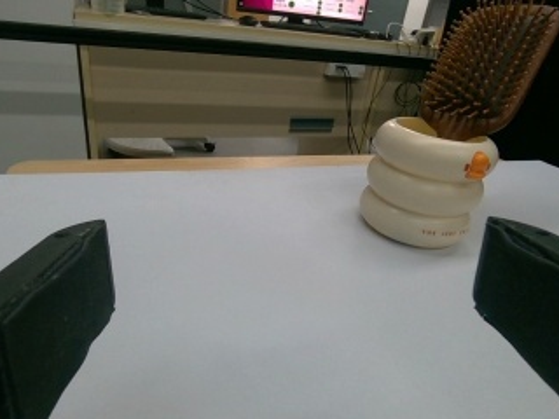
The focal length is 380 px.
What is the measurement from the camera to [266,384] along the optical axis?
7.81 inches

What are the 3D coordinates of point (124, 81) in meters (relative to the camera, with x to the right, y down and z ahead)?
(-0.542, -0.450, 1.290)

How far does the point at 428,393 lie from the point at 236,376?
0.104 metres

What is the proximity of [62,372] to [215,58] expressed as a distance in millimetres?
1446

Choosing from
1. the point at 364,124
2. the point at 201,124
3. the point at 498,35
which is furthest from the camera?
the point at 364,124

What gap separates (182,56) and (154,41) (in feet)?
1.139

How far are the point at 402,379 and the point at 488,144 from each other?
0.209 meters

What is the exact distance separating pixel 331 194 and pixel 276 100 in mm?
1206

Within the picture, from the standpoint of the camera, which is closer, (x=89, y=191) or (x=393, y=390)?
(x=393, y=390)

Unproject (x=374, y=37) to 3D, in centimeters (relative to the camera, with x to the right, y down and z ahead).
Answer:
(41.1, -74.9, 167.5)

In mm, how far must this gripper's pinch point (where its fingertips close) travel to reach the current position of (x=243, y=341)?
131

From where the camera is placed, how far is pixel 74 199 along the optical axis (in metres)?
0.342

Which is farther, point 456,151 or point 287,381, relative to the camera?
point 456,151

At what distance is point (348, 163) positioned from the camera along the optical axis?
23.38 inches

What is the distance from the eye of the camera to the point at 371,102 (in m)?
1.710

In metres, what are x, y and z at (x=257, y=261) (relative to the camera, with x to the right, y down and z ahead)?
(-0.018, 0.040, 0.298)

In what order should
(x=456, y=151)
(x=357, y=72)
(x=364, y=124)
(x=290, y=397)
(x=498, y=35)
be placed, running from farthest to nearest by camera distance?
(x=364, y=124)
(x=357, y=72)
(x=498, y=35)
(x=456, y=151)
(x=290, y=397)

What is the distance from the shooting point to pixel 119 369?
0.192 meters

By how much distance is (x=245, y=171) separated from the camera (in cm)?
46.0

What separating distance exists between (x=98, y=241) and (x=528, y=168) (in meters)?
0.696

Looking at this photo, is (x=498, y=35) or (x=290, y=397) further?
(x=498, y=35)

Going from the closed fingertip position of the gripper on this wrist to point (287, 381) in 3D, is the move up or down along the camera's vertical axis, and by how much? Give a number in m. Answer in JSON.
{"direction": "down", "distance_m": 0.084}

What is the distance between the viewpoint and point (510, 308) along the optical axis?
0.276 feet

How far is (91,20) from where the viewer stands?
3.719 feet

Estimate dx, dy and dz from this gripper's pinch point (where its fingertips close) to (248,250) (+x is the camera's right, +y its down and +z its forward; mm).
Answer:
(-27, 26, 195)

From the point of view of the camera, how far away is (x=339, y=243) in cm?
33.8

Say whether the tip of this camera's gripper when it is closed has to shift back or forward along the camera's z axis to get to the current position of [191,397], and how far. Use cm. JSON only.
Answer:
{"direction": "forward", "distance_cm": 7.1}
